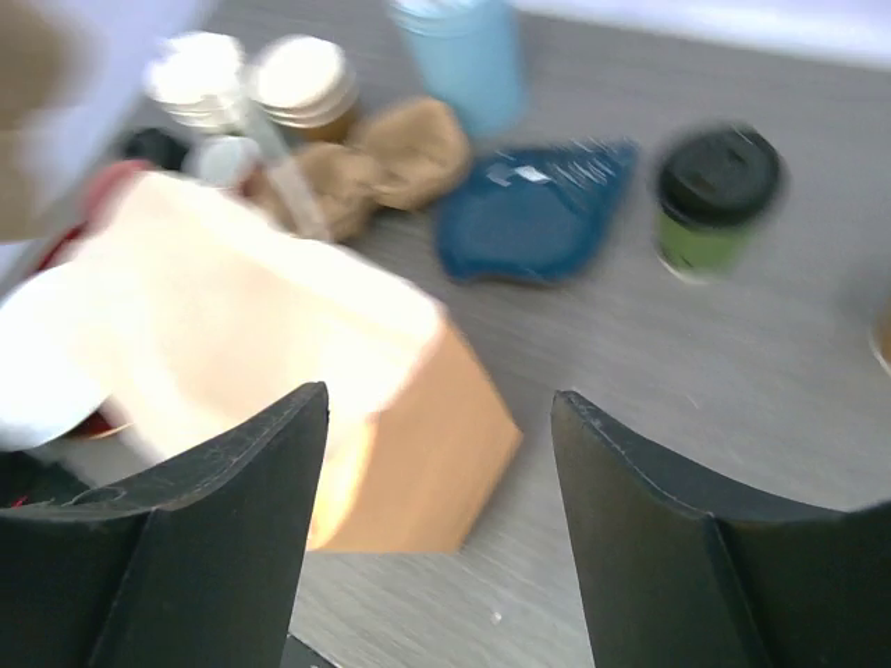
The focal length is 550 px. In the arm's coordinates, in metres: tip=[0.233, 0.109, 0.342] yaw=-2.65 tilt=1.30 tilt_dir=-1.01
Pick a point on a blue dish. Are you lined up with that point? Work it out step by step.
Blue dish: pixel (531, 215)
Going straight down, the gripper lands at: (541, 516)
Gap right in the picture ≈ 0.009 m
Gap up in the picture ≈ 0.273 m
Picture right, in the arm's axes = (cos(yaw), sin(yaw)) = (cos(-2.65), sin(-2.65)) = (-0.882, -0.472)
Picture up, in the arm's axes = (-sin(yaw), cos(yaw)) = (0.472, -0.882)
Move = gap right × picture right + gap up × picture up = 0.009 × (-0.882, -0.472) + 0.273 × (0.472, -0.882) = (0.121, -0.245) m
Goal = tip + move = (0.233, 0.109) + (0.121, -0.245) = (0.354, -0.136) m
Distance to move = √(0.121² + (-0.245)²) = 0.273 m
Lined up (within 0.02 m)? 0.273 ≥ 0.02, so no
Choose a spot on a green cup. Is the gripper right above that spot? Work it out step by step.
Green cup: pixel (719, 180)
Going straight down, the gripper lands at: (541, 516)
Gap right in the picture ≈ 0.146 m
Gap up in the picture ≈ 0.207 m
Picture right, in the arm's axes = (cos(yaw), sin(yaw)) = (cos(-2.65), sin(-2.65)) = (-0.882, -0.472)
Picture up, in the arm's axes = (-sin(yaw), cos(yaw)) = (0.472, -0.882)
Move = gap right × picture right + gap up × picture up = 0.146 × (-0.882, -0.472) + 0.207 × (0.472, -0.882) = (-0.031, -0.251) m
Goal = tip + move = (0.233, 0.109) + (-0.031, -0.251) = (0.202, -0.142) m
Distance to move = √((-0.031)² + (-0.251)²) = 0.253 m
Lined up (within 0.02 m)? 0.253 ≥ 0.02, so no
